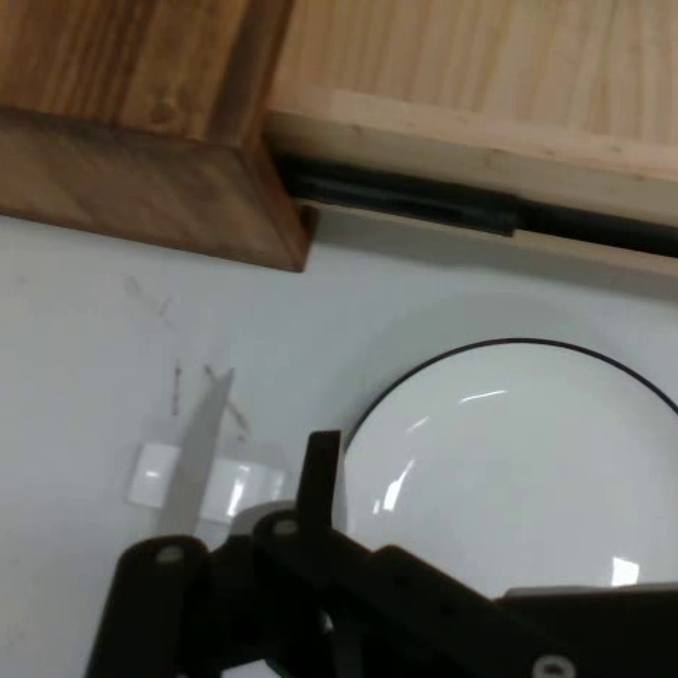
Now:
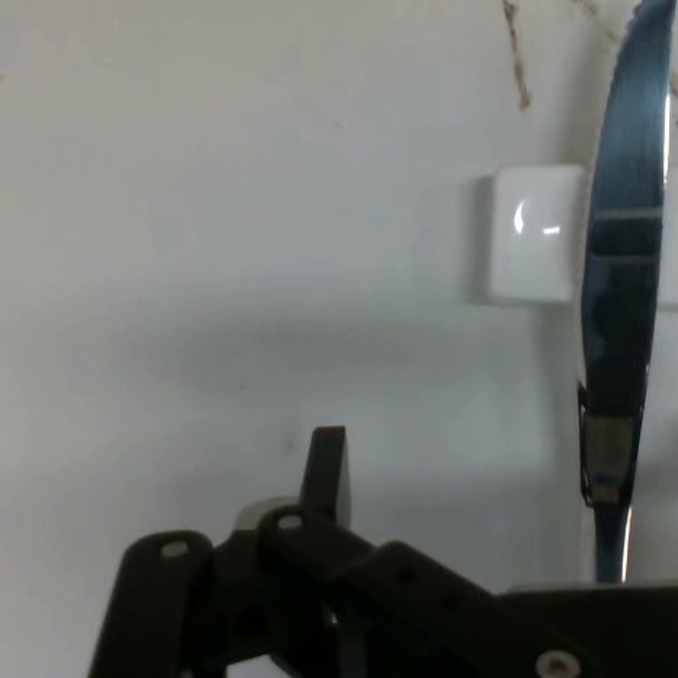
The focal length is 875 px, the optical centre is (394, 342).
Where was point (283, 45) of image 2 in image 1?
[69, 361]
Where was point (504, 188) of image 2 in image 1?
[145, 451]
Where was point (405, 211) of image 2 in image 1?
[104, 452]
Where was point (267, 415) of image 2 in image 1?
[3, 544]
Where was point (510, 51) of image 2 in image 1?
[173, 388]
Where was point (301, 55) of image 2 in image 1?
[76, 367]
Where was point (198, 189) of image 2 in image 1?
[4, 420]
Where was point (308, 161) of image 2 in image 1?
[64, 418]
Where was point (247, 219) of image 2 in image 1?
[24, 440]
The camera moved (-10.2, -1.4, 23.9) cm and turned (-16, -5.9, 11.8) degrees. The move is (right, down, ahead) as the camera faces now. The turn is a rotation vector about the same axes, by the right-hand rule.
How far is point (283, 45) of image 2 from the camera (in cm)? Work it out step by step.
In image 1: (69, 361)
Lens distortion: small
Corrected for the turn = (69, 361) rotated by (16, 5.9, -11.8) degrees = (147, 174)
Disparity in x = 147 - 283 = -136 px
Pixels from centre = 147 - 394 = -247 px
Depth = (focal length * move right - pixels from centre * move ahead) / disparity = (875 * (-10.2) - (-247) * 23.9) / (-136) = (-8925 - (-5903.3)) / (-136) = -3021.7 / (-136) = 22.2 cm
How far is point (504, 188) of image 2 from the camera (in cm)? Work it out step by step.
In image 1: (145, 451)
Lens distortion: small
Corrected for the turn = (145, 451) rotated by (16, 5.9, -11.8) degrees = (242, 245)
Disparity in x = 242 - 504 = -262 px
Pixels from centre = 242 - 394 = -152 px
Depth = (focal length * move right - pixels from centre * move ahead) / disparity = (875 * (-10.2) - (-152) * 23.9) / (-262) = (-8925 - (-3632.8)) / (-262) = -5292.2 / (-262) = 20.2 cm
